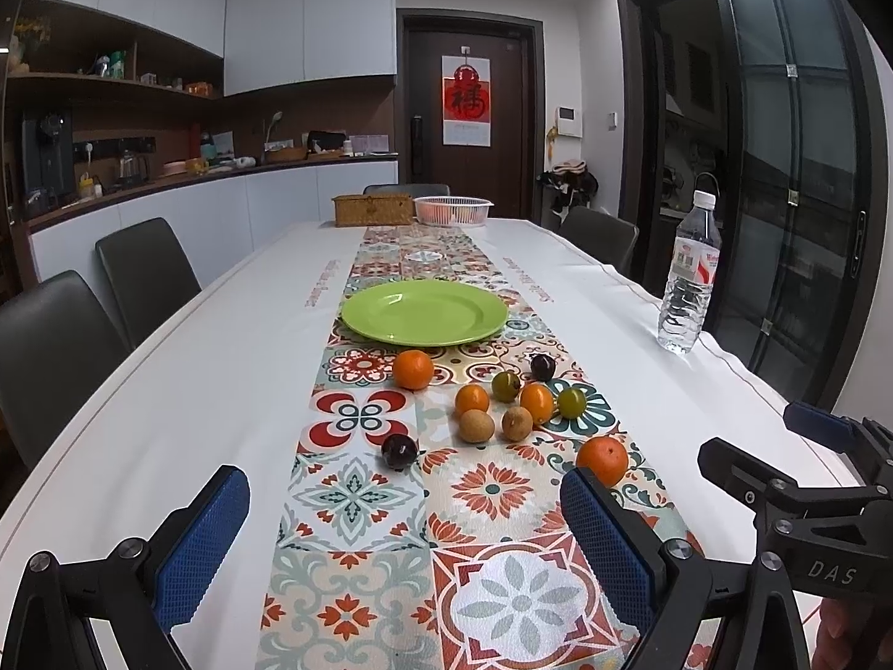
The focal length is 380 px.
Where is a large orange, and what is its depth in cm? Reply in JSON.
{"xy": [602, 452], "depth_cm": 23.9}
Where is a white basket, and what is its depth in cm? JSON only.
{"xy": [438, 210], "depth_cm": 114.4}
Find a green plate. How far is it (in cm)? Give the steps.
Pixel: (421, 313)
Endpoints: (341, 313), (507, 313)
Span in the image = 507 - 341 = 166 px
True span ≈ 21.7 cm
Depth = focal length * true span / span in the image = 380 * 21.7 / 166 = 49.7 cm
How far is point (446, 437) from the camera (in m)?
0.308
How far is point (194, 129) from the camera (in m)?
1.823
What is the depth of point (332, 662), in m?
0.150
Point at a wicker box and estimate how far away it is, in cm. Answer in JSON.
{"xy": [386, 207], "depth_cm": 115.4}
